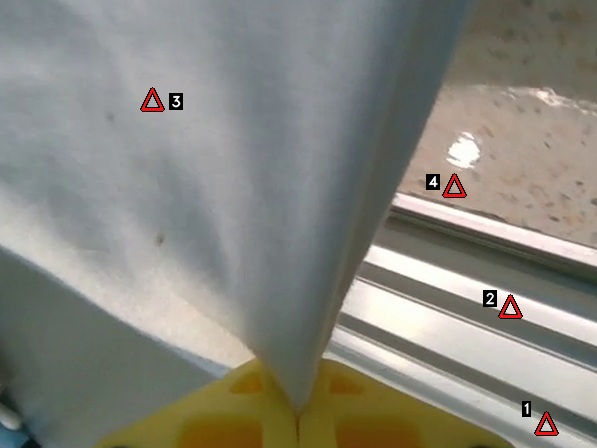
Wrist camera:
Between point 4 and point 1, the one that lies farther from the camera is point 1.
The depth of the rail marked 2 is 6.6 inches.
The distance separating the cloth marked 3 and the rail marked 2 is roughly 4.9 inches.
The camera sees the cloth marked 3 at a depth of 6.3 inches.
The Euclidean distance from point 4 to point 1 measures 3.5 inches.
